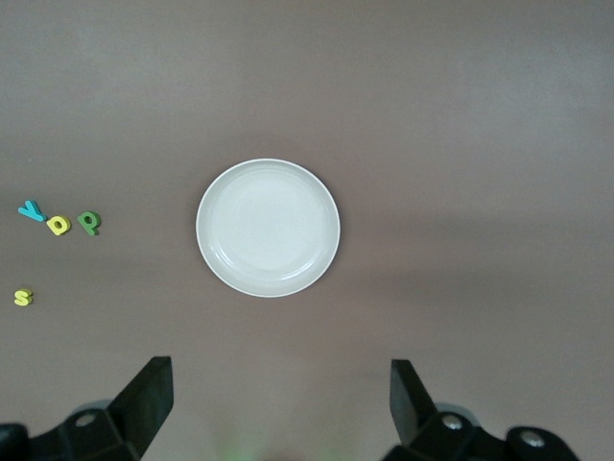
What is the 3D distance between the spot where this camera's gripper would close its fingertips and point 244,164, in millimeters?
371

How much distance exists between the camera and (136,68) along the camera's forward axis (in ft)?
1.581

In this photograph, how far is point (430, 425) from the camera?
10.4 centimetres

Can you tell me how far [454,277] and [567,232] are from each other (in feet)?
0.584

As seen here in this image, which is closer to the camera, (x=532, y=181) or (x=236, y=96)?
(x=236, y=96)

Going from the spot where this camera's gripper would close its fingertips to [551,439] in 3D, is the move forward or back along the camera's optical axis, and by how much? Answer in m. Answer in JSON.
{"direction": "back", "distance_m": 0.070}

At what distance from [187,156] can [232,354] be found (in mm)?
316

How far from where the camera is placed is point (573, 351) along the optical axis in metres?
0.599

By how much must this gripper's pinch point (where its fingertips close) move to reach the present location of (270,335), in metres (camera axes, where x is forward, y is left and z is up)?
(0.422, 0.051, -0.104)

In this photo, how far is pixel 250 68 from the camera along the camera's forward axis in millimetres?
484

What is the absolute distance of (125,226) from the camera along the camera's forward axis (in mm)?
537

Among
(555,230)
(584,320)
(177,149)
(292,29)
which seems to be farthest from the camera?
(584,320)

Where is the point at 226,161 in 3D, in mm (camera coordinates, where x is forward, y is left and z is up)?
(515, 115, 97)

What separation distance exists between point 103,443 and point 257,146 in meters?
0.449

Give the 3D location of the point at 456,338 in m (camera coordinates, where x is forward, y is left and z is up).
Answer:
(0.590, -0.234, -0.170)

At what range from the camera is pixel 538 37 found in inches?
18.87

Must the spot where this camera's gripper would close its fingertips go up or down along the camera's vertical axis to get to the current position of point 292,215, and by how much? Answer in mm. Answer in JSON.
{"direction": "up", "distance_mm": 83}

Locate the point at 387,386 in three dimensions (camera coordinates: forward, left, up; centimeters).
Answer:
(61.2, -12.8, -25.6)

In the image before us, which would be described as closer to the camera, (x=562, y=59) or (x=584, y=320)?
(x=562, y=59)

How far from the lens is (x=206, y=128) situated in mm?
503

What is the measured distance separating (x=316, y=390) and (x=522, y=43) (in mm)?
589

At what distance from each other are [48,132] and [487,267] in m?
0.657

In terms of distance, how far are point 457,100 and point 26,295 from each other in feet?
2.247

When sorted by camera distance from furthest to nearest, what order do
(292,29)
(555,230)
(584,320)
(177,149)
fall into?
(584,320) → (555,230) → (177,149) → (292,29)

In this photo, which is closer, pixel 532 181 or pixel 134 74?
pixel 134 74

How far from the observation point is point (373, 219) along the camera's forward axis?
0.539 m

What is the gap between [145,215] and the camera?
53.3cm
